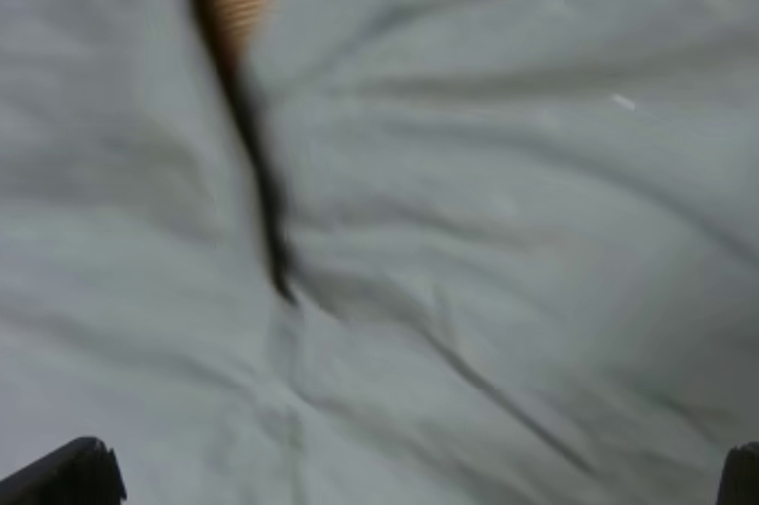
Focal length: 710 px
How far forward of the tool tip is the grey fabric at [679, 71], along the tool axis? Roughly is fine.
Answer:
About 19 cm
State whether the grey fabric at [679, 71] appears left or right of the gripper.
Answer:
Right
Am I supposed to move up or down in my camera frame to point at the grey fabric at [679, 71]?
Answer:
Up
